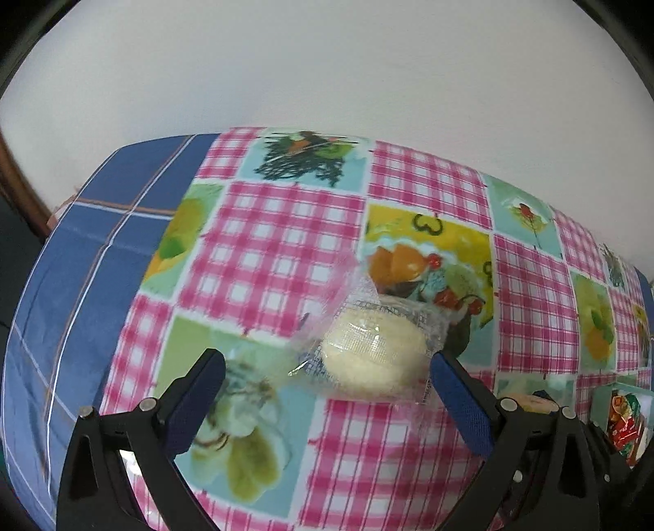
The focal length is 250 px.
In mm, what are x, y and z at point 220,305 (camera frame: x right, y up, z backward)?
(-75, -17, -166)

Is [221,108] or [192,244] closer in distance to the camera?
[192,244]

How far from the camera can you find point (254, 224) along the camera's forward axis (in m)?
0.194

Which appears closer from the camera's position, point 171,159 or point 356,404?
point 356,404

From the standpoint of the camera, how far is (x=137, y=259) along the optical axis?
0.185 metres

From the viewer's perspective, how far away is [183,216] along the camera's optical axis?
199 millimetres

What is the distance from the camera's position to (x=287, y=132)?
233mm

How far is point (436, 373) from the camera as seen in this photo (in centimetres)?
10.2

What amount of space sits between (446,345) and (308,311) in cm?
9.8

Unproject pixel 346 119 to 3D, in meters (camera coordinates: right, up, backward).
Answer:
(0.021, 0.170, -0.224)

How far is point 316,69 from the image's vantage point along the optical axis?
0.601 feet

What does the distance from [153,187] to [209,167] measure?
0.288 ft

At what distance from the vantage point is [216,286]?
172mm

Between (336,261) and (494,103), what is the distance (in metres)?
0.230

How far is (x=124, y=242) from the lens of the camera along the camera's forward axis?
195 mm

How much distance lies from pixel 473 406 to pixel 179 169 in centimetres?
33.9

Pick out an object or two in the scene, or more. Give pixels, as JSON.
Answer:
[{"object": "clear wrapper", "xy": [374, 351]}, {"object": "blue checked cloth", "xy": [82, 286]}]

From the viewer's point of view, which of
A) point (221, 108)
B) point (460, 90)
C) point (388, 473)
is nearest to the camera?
point (388, 473)
